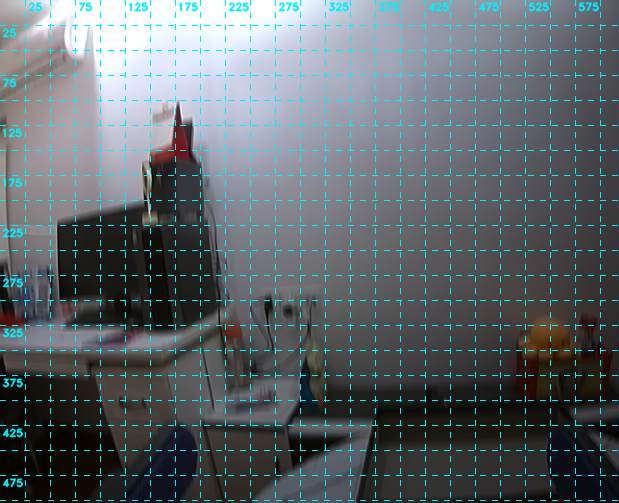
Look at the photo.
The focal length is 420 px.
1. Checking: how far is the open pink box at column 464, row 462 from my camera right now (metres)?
0.5 meters from the camera.
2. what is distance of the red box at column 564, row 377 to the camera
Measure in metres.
The depth is 1.2 meters.
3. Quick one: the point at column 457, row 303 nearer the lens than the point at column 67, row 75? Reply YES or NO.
YES
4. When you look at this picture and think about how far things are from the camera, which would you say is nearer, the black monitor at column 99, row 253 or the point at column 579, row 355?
The point at column 579, row 355 is the nearer one.
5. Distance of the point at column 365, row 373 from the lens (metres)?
The depth is 1.6 meters.
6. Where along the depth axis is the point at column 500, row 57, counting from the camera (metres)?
It's about 1.4 meters away.
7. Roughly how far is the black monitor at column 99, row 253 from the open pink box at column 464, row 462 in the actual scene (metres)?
That's roughly 1.6 meters.
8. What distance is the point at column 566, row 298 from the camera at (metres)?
1.4 meters from the camera.
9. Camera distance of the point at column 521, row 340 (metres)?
1.3 meters or so.
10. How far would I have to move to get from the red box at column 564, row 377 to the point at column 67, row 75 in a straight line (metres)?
Just about 2.7 meters.
